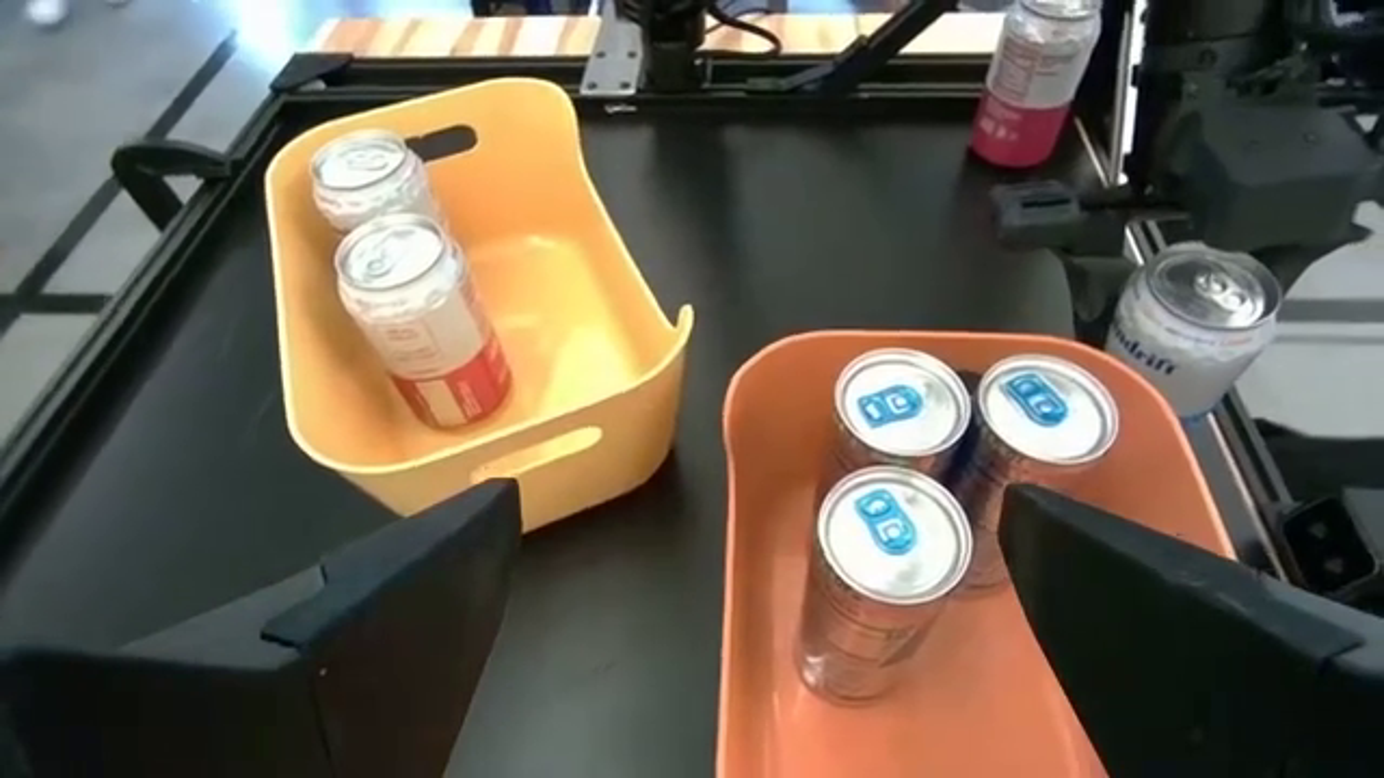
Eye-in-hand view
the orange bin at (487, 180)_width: 18.7 centimeters
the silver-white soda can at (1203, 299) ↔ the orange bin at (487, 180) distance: 43.3 centimeters
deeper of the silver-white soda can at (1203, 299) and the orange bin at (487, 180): The orange bin
